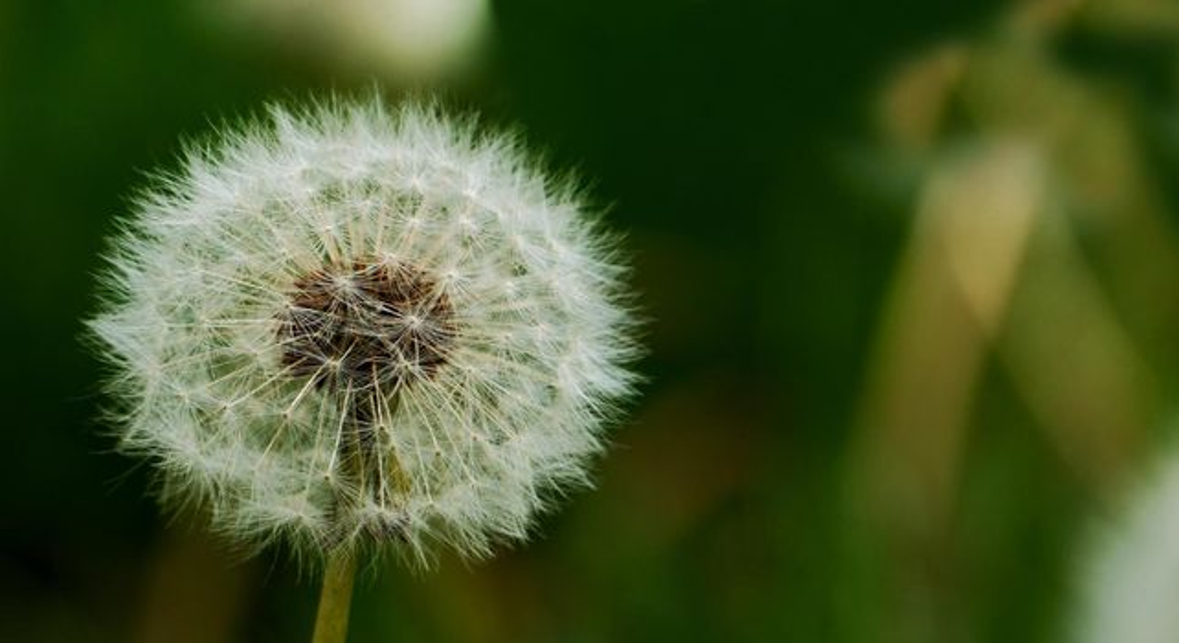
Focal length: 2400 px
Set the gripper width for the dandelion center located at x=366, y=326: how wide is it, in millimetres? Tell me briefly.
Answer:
About 14mm across.
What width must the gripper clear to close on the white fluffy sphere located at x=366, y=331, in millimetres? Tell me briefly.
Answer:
The white fluffy sphere located at x=366, y=331: about 46mm.
